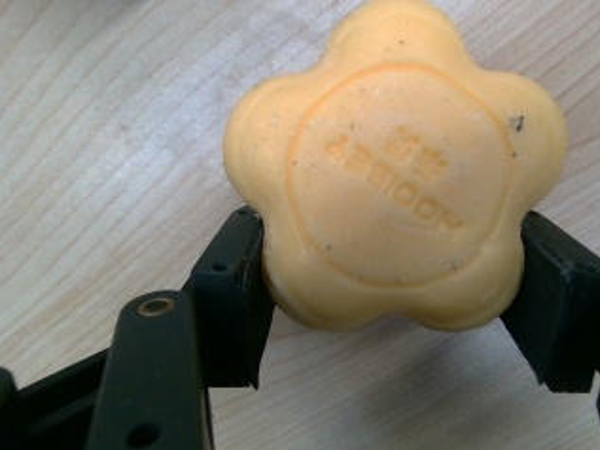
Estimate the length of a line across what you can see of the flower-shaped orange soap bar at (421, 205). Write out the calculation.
Real span ≈ 6.1 cm
Edges: (261, 85), (519, 279)
Apparent span = √((519 − 261)² + (279 − 85)²) = 323 px
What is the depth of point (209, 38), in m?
0.11
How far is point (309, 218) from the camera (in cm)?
7.1
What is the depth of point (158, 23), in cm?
10.6
